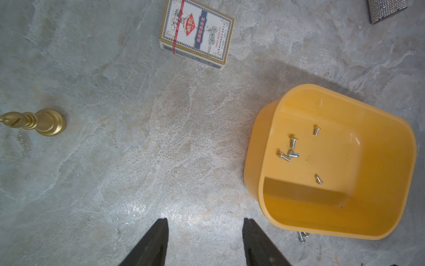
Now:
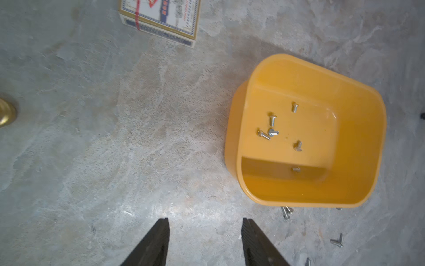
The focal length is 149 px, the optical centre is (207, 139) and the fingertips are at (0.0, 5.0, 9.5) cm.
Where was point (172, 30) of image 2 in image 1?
[205, 55]
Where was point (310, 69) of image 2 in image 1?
[337, 98]
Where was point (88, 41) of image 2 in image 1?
[130, 63]
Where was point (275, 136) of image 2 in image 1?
[296, 158]
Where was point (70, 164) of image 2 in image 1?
[105, 171]
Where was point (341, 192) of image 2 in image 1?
[362, 221]
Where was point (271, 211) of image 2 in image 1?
[286, 232]
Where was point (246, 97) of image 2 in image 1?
[272, 122]
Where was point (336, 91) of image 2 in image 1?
[361, 118]
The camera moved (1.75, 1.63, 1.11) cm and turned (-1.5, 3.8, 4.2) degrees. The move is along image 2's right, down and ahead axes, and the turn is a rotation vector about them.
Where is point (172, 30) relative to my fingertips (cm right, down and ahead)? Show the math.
Same point in image 1: (205, 55)
Lens distortion: small
Corrected for the turn = (205, 55) rotated by (1.5, -3.8, -4.2) degrees = (189, 50)
Parallax in y = 50 − 30 = 20 px
Pixels from centre = 50 − 139 = -89 px
Depth = (focal length × move down − pixels from centre × move ahead) / parallax = (149 × 1.63 − (-89) × 1.11) / 20 = (242.87 − (-98.79)) / 20 = 341.66 / 20 = 17.1 cm
Right of the camera ≈ -3.9 cm
Down from the camera ≈ -11.8 cm
From the fingertips = (right, down, depth) − fingertips = (-3.9, -11.8, 17.1) − (0.0, 5.0, 9.5) = (-3.9, -16.8, 7.6) cm
Between the fingers? no
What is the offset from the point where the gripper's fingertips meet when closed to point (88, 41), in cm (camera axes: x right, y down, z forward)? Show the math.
Same point in image 1: (130, 63)
Lens distortion: small
Corrected for the turn = (130, 63) rotated by (1.5, -3.8, -4.2) degrees = (110, 61)
Parallax in x = 110 − 88 = 22 px
Pixels from centre = 110 − 207 = -97 px
Depth = (focal length × move right − pixels from centre × move ahead) / parallax = (149 × 1.75 − (-97) × 1.11) / 22 = (260.75 − (-107.67)) / 22 = 368.42 / 22 = 16.7 cm
Right of the camera ≈ -13.3 cm
Down from the camera ≈ -10.3 cm
From the fingertips = (right, down, depth) − fingertips = (-13.3, -10.3, 16.7) − (0.0, 5.0, 9.5) = (-13.3, -15.3, 7.2) cm
Between the fingers? no
